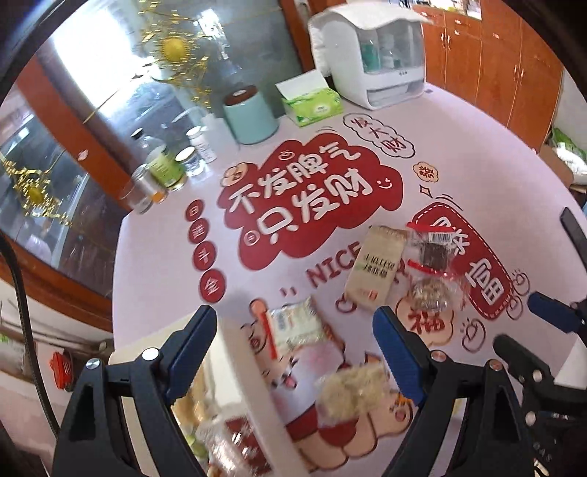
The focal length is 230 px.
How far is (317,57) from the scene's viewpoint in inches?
16.65

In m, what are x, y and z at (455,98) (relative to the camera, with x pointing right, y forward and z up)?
(0.511, 0.443, 0.470)

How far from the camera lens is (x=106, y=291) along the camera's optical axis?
826 mm

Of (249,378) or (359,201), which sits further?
(359,201)

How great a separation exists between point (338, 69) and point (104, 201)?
1796 mm

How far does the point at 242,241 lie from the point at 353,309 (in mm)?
214

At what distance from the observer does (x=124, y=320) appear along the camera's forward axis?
380mm

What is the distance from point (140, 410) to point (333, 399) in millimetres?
226

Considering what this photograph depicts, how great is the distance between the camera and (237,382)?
0.191 meters

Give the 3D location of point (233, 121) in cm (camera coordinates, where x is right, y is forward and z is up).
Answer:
(-13.9, 46.5, 30.4)

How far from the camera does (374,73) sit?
37.7 cm

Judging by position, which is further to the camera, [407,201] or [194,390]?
[407,201]

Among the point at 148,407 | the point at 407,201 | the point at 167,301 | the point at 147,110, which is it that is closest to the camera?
the point at 148,407

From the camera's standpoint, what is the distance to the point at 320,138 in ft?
1.535

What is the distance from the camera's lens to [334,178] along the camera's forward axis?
397 mm

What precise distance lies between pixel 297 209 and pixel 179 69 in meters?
0.468

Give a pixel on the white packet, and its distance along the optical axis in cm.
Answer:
[297,326], 27.3 cm

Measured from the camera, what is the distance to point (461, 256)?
0.264 metres
